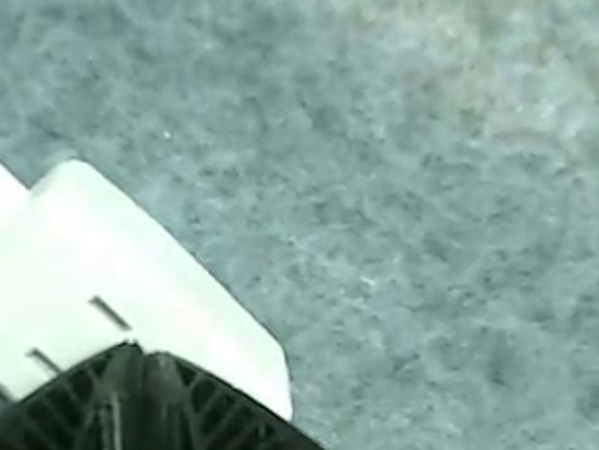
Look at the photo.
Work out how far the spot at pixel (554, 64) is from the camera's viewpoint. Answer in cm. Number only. 16.0
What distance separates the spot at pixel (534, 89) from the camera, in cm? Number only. 16.0
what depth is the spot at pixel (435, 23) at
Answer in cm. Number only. 15.8
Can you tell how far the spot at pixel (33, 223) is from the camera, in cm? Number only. 13.3
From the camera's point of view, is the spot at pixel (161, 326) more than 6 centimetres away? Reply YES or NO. YES.
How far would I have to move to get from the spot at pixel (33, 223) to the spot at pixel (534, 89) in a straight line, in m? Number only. 0.091
